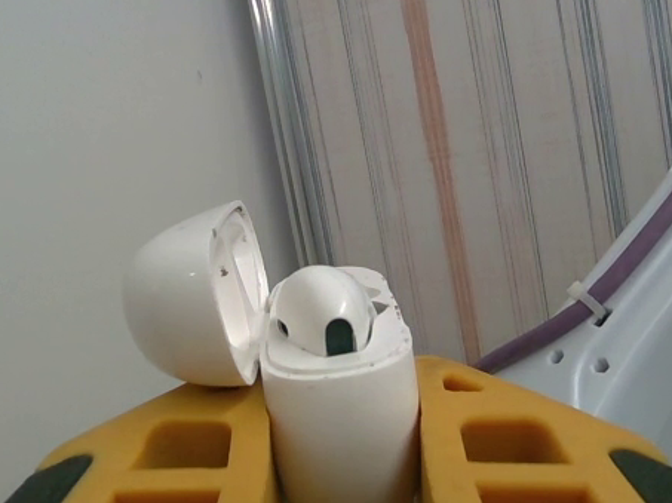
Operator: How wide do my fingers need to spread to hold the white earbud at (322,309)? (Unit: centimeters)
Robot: Approximately 1.4 centimeters.
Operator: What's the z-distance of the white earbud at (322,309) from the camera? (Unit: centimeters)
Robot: Depth: 7.2 centimeters.
